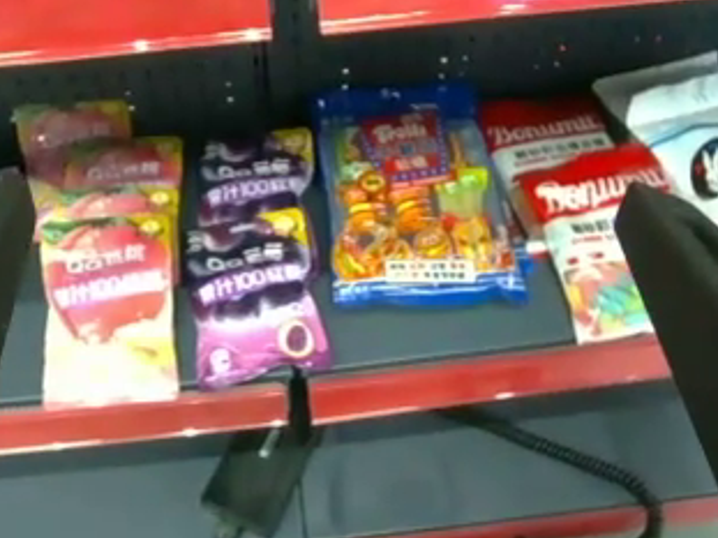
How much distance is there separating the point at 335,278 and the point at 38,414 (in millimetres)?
270

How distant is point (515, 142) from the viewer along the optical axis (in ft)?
2.453

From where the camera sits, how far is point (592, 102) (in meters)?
0.786

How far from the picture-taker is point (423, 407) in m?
0.662

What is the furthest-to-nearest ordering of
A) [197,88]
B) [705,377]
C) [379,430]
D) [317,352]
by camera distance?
[379,430] > [197,88] > [317,352] > [705,377]

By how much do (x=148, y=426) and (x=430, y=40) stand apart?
17.38 inches

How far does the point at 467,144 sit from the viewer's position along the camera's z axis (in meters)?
0.722

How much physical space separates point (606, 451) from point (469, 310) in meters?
0.473

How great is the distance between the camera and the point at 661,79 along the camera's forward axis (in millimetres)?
762

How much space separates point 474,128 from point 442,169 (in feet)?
0.210

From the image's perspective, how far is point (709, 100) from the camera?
0.741 meters

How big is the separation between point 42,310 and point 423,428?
1.810ft

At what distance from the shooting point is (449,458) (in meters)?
1.008

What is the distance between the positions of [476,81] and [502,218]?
0.171 meters

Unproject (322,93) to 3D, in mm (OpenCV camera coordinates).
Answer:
(-37, -172, 738)

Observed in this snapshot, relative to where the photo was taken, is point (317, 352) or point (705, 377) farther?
point (317, 352)

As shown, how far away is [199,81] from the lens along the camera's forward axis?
71.6 centimetres

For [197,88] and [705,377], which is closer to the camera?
[705,377]

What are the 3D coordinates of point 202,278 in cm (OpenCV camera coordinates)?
(-13.8, 0.9, 65.2)

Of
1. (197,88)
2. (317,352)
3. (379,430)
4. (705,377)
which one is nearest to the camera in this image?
(705,377)

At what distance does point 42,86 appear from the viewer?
68.8 centimetres

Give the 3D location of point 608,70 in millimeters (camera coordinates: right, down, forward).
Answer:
(255, -206, 807)
